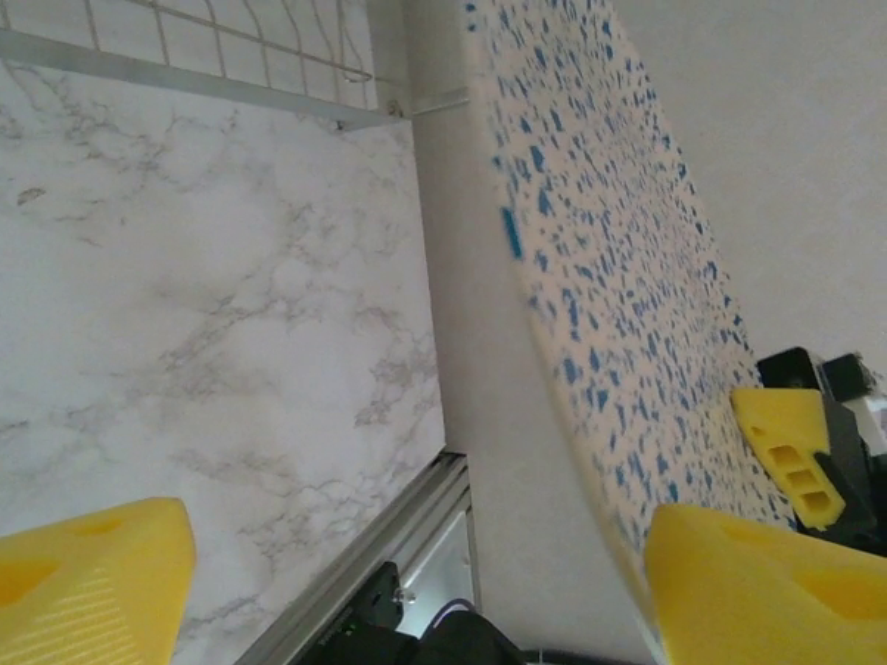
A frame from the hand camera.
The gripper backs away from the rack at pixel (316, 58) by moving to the right.
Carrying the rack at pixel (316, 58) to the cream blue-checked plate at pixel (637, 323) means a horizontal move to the right in the frame.
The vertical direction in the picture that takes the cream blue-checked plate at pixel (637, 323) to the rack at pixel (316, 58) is up.
